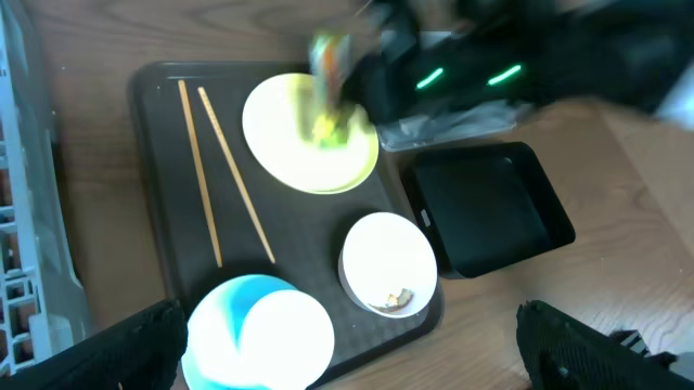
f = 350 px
Q: Depth of the spot at column 461, row 332 from the viewer?
A: 0.452 meters.
Q: Looking at this photo, would you say the spot at column 438, row 152 is nearer to the camera than the spot at column 384, row 291? (yes/no)
A: No.
Q: Range to the spot at column 290, row 222?
A: 0.416 meters.
Q: Could you estimate how far the spot at column 588, row 120 is from the camera?
A: 0.818 meters.
Q: what is distance between the spot at column 461, row 332 and the spot at column 588, row 120
A: 0.656 meters.
Q: Distance of the spot at column 217, row 17 from camera < 0.2 meters? (yes/no)
A: No.
Q: I'm wondering how far the spot at column 126, row 118 is from the spot at column 217, row 17.
A: 0.212 meters.
